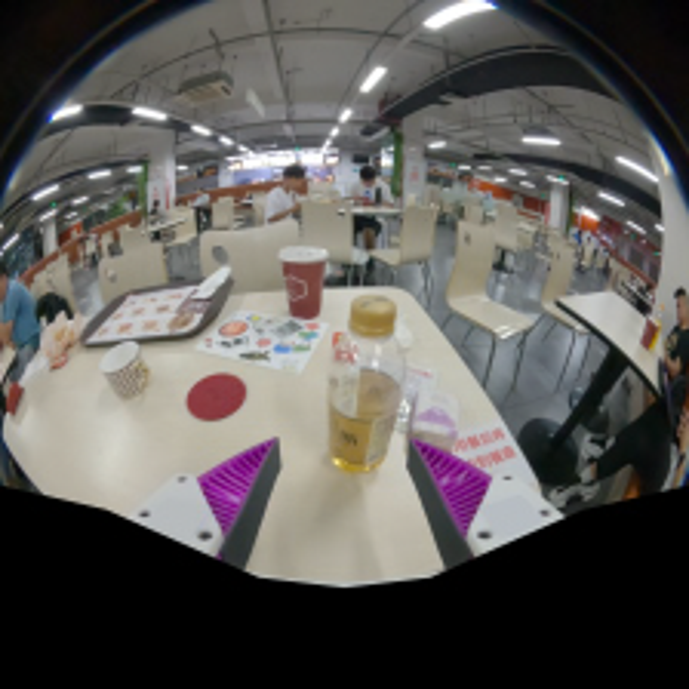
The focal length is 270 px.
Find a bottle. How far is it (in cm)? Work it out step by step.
Position in the image: (367, 370)
Endpoints: (330, 384), (401, 384)
Size in the image = 401 − 330 = 71 px
True size ≈ 5.0 cm
Depth = focal length × true size / size in the image = 270 × 5.0 / 71 = 19.0 cm
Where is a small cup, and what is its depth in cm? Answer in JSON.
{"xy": [124, 367], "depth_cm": 28.3}
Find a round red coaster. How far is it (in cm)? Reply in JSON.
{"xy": [213, 398], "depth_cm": 33.1}
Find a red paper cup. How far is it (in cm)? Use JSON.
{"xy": [302, 266], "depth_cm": 44.7}
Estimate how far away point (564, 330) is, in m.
2.122
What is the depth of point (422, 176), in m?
5.714
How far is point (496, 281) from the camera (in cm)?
315.7
